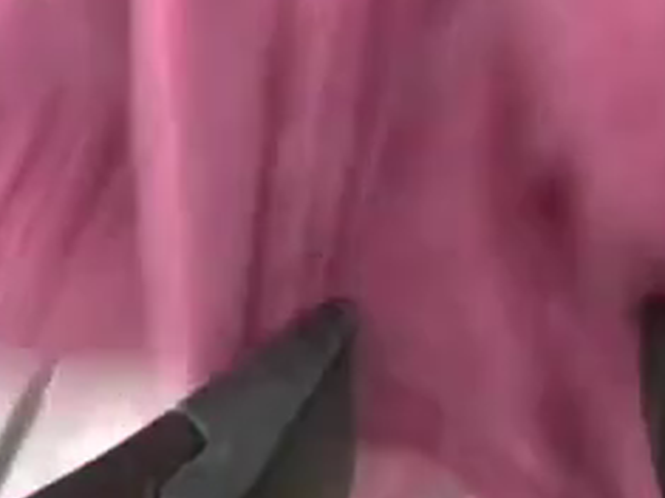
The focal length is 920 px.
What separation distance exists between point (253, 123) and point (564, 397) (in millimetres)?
50

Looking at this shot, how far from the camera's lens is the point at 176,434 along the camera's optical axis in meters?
0.08

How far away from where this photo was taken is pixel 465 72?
10.6 cm

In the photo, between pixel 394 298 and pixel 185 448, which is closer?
pixel 185 448

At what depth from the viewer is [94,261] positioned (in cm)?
12.1

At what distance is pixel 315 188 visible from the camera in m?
0.11

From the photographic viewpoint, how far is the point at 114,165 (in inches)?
4.68

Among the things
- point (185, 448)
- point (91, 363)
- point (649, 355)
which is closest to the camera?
point (185, 448)

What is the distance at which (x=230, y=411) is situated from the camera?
80 mm

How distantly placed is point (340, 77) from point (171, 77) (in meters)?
0.02

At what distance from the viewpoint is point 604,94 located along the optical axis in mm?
100

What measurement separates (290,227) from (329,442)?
0.105 feet

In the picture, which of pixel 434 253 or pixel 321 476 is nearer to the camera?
pixel 321 476

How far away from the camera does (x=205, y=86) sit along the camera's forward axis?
10.5 centimetres

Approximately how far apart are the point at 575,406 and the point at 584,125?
35 mm

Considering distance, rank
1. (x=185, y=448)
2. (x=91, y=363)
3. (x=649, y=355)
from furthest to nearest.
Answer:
1. (x=91, y=363)
2. (x=649, y=355)
3. (x=185, y=448)

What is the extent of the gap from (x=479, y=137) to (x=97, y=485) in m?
0.06

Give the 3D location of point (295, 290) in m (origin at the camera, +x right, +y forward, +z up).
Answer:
(-0.004, 0.114, -0.005)

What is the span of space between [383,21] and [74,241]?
0.160 ft

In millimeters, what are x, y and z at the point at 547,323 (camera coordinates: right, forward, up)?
(26, 111, -9)

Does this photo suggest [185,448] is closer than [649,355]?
Yes

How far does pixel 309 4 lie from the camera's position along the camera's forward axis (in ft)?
0.34

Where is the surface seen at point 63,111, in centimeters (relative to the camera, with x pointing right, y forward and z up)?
(-3.4, 11.9, 1.8)
